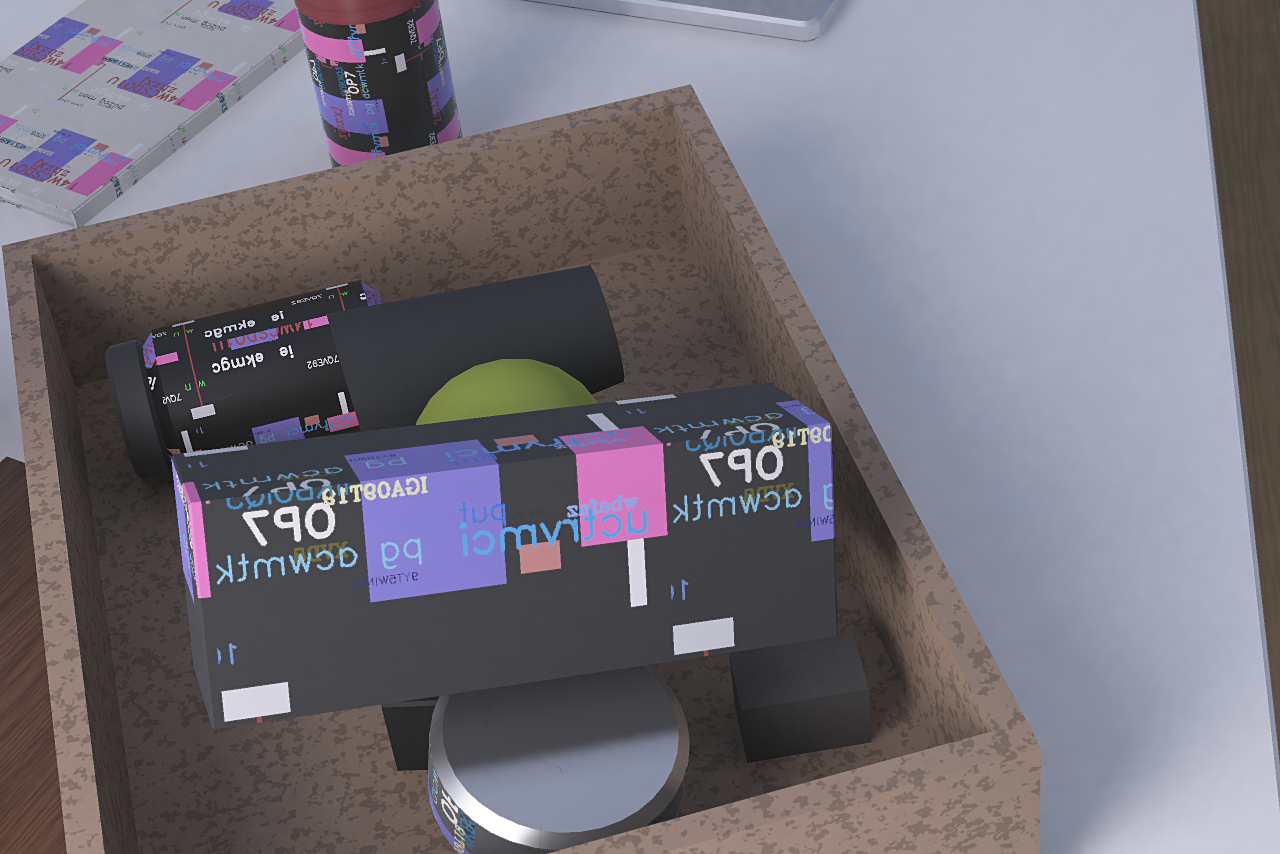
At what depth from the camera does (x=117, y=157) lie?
116.6 centimetres

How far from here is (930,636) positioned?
0.809m

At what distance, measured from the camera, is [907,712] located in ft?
2.828

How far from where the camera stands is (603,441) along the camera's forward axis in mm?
767

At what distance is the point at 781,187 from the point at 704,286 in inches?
3.22

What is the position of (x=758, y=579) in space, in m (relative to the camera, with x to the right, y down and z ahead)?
(0.038, 0.049, 0.782)

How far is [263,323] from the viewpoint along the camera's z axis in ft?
3.178

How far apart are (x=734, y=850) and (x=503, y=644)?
3.82 inches

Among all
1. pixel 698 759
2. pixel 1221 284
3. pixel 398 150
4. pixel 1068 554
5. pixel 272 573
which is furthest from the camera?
pixel 398 150

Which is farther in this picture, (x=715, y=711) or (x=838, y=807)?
(x=715, y=711)

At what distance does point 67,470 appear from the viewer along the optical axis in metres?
0.931

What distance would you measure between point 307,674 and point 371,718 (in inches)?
5.56

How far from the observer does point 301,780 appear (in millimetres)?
867

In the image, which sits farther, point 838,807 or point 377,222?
point 377,222

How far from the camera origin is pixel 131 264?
101.7 cm

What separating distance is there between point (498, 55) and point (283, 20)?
11.8cm

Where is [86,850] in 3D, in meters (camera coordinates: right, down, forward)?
(-0.174, 0.133, 0.758)
